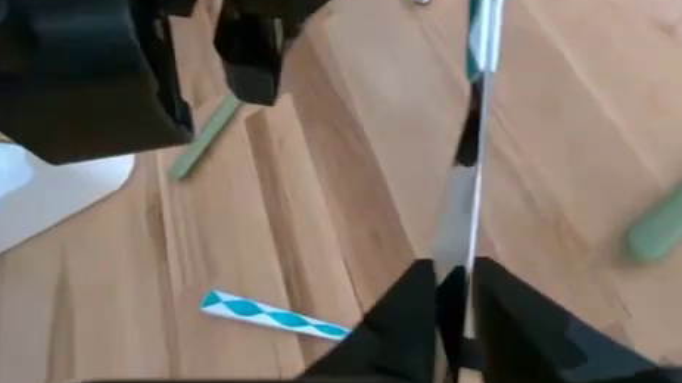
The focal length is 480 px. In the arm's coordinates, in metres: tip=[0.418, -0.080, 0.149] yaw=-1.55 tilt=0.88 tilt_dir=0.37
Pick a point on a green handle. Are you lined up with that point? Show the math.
Green handle: at (672, 218)
Spot straight below the gripper: (547, 358)
Gap right in the image: about 0.068 m
Gap up in the image: about 0.061 m
Image right, in the arm's axes = (cos(yaw), sin(yaw)) = (cos(-1.55), sin(-1.55)) = (0.021, -1.000)
Image up, in the arm's axes = (-sin(yaw), cos(yaw)) = (1.000, 0.021)
Move = gap right * image right + gap up * image up = 0.068 * (0.021, -1.000) + 0.061 * (1.000, 0.021) = (0.062, -0.067) m
Target = tip + move = (0.418, -0.080) + (0.062, -0.067) = (0.480, -0.147) m
Distance to move = sqrt(0.062^2 + (-0.067)^2) = 0.091 m
Lined up (within 0.02 m)? 0.091 >= 0.02, so no
